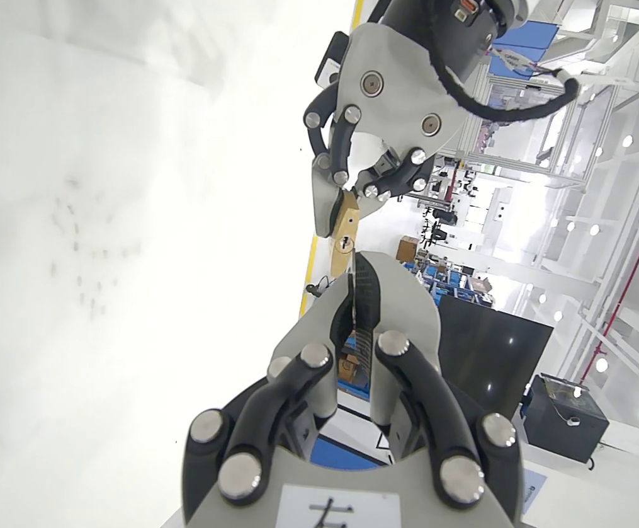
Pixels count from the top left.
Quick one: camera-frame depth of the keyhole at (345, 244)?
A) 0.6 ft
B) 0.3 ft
A)
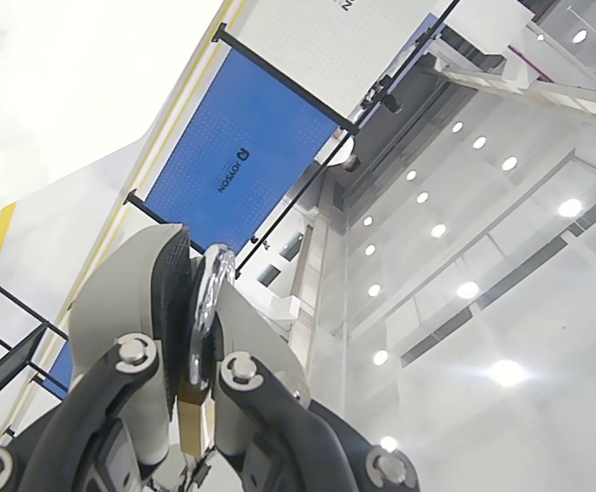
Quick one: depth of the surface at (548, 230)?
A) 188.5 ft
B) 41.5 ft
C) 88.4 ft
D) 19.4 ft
D)
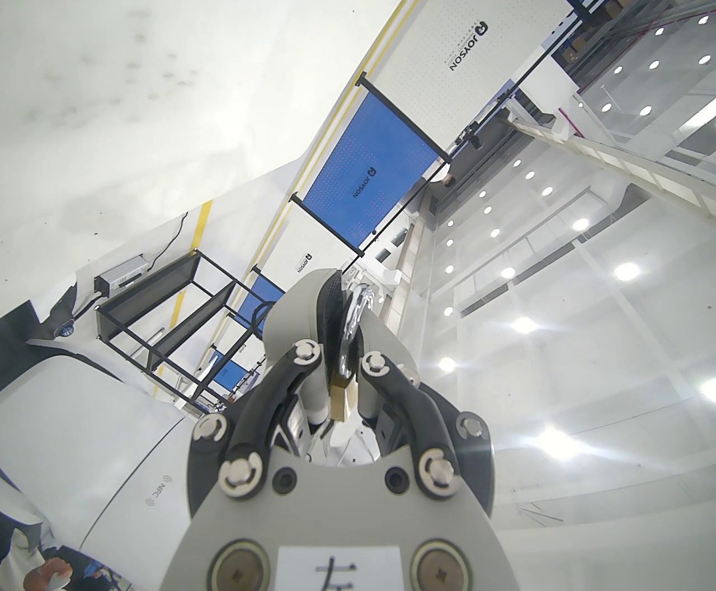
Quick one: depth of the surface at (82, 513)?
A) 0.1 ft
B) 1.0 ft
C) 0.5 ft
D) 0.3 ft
B)
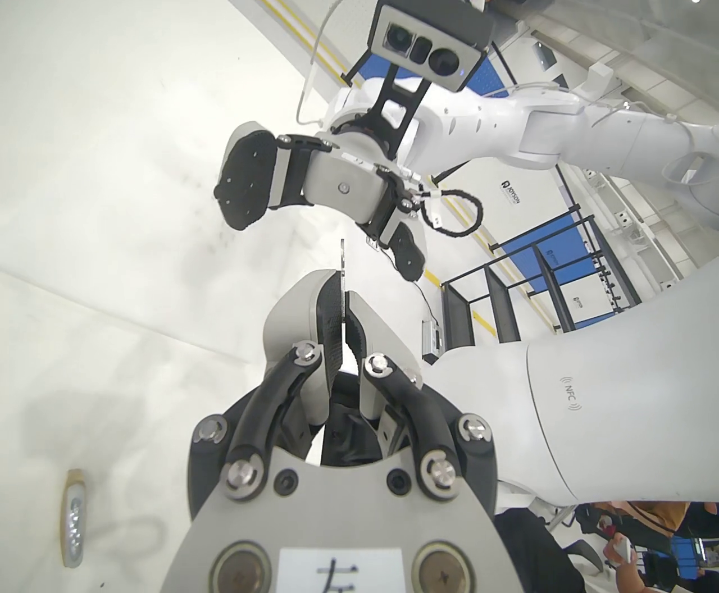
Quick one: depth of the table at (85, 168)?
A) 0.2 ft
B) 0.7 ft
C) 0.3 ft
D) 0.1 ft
B)
